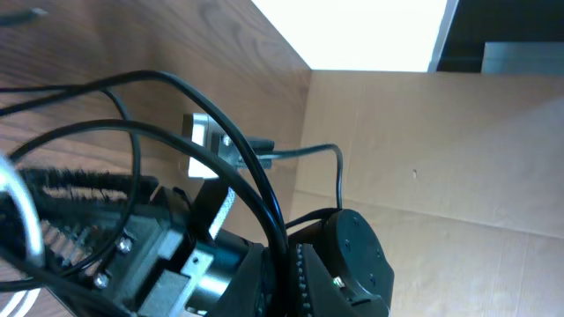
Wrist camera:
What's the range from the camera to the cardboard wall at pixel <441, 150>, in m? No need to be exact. Looks like 0.81 m.
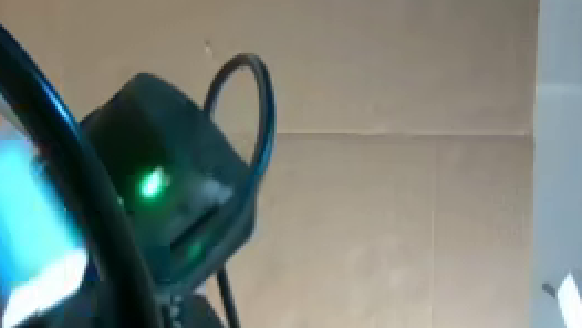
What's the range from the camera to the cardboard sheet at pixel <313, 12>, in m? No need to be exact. Looks like 0.93 m.
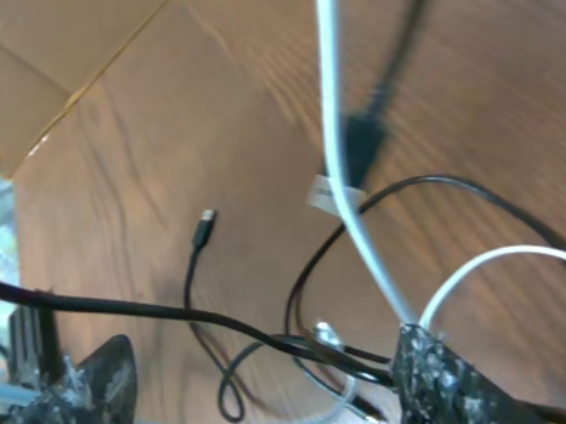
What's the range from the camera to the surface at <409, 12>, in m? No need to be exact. Looks like 0.46 m.
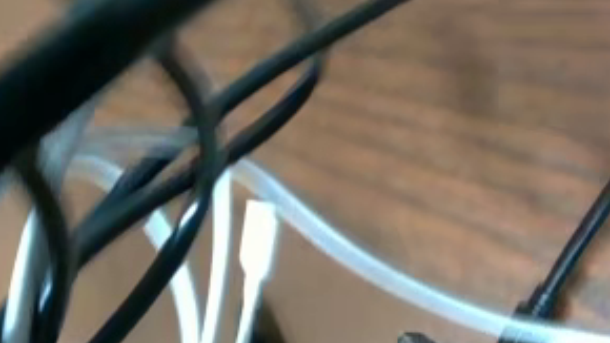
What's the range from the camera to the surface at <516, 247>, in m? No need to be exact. Looks like 0.21 m.
